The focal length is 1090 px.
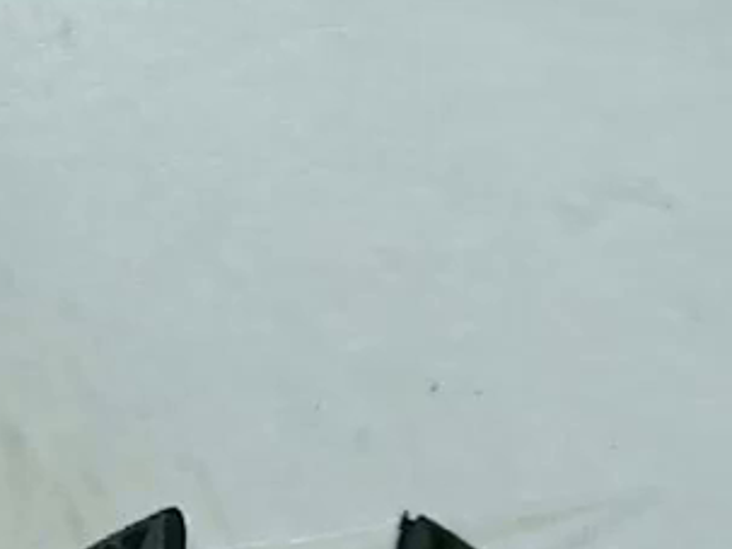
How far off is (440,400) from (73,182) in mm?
125

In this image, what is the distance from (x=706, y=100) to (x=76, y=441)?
229 mm

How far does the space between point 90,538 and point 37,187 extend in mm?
120

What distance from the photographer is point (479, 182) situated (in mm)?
323

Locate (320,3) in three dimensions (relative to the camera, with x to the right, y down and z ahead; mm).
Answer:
(-16, -93, 389)

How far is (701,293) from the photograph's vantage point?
0.296 metres

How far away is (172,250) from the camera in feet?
0.958

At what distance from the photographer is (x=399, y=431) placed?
0.832 feet

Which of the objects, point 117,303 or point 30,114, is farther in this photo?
point 30,114

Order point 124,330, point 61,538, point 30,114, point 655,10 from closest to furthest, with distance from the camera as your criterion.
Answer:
point 61,538, point 124,330, point 30,114, point 655,10

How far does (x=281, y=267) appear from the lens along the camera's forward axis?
0.954 feet

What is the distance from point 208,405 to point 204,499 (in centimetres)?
2.7

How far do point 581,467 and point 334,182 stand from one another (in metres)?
0.114

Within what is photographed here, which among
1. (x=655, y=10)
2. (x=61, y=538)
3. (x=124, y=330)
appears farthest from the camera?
(x=655, y=10)

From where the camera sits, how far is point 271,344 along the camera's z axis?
27.0cm

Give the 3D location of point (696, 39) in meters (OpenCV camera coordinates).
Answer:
(0.110, -0.078, 0.389)

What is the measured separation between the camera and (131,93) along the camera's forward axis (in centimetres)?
34.3

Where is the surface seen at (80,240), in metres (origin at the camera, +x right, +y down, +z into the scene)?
(-0.077, -0.009, 0.291)

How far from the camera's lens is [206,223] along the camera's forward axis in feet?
0.987

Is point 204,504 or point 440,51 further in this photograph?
point 440,51

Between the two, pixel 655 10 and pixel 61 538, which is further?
pixel 655 10

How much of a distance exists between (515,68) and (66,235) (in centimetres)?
16.0

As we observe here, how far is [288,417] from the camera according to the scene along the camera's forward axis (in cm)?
25.3
